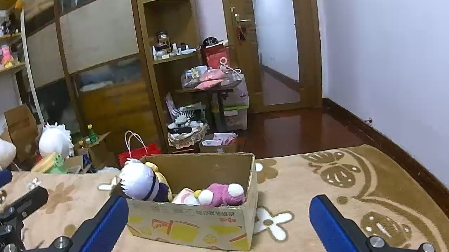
Judging from the image, the pink plush at (216, 195) is about 6.1 centimeters long.
A string stretched from the cardboard box at (226, 229) to the pink plush at (216, 195) would measure 6.5 centimeters.
